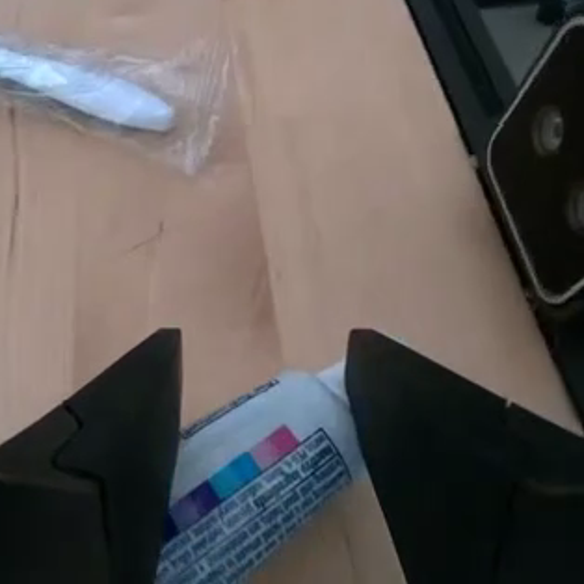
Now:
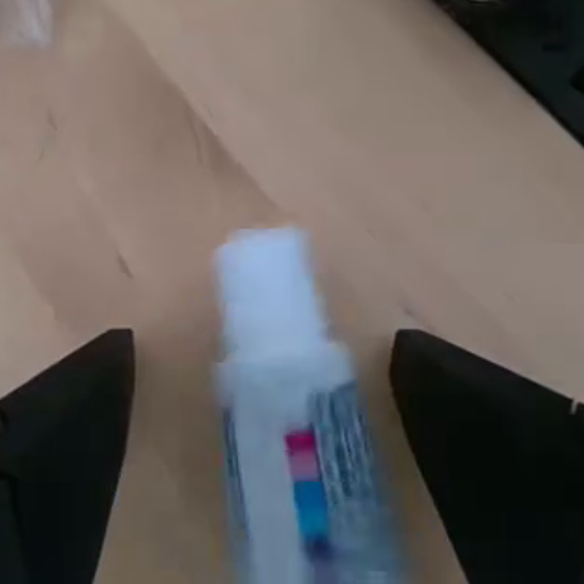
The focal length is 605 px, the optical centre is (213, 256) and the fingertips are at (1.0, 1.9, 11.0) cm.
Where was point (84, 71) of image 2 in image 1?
[204, 205]
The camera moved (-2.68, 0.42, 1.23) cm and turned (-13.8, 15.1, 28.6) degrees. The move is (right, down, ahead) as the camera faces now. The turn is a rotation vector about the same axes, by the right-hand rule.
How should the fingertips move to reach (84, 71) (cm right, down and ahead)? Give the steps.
In image 1: (204, 205)
Lens distortion: small
With the camera's turn undone = (204, 205) rotated by (13.8, -15.1, -28.6) degrees = (-23, 106)
Disparity in x = -23 - 84 = -107 px
Pixels from centre = -23 - 213 = -236 px
Depth = (focal length · move right - pixels from centre · move ahead) / disparity = (605 · (-2.68) - (-236) · 1.23) / (-107) = (-1621.4 - (-290.28)) / (-107) = -1331.12 / (-107) = 12.4 cm
Right of the camera = (x - centre x) · depth / focal length = (84 - 213) · 12.4 / 605 = -2.6 cm
Down from the camera = (y - centre y) · depth / focal length = (71 - 256) · 12.4 / 605 = -3.8 cm
Offset = (right, down, depth) - fingertips = (-2.6, -3.8, 12.4) - (1.0, 1.9, 11.0) = (-3.6, -5.7, 1.4) cm
Would closing now pinch that exact spot? no
